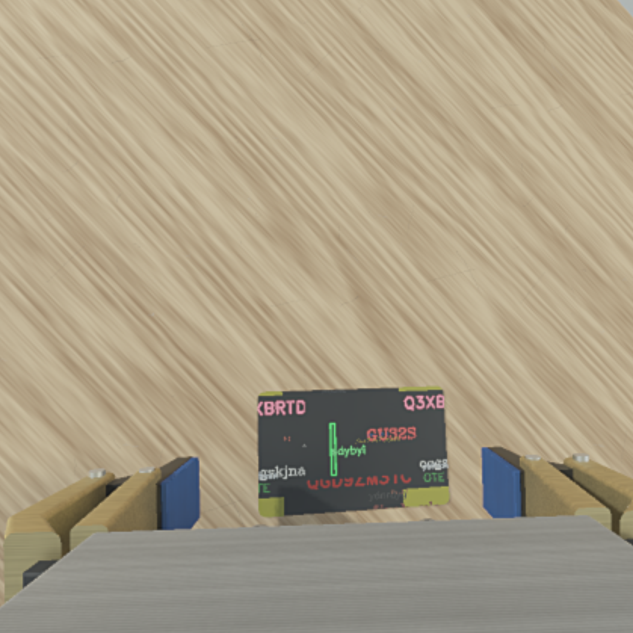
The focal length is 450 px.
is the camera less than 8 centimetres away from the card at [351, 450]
No.
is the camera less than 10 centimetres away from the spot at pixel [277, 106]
No.
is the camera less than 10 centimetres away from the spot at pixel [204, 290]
No.
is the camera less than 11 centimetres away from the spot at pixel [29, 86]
No.
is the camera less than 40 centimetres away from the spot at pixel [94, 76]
Yes.
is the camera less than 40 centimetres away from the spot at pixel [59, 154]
Yes.
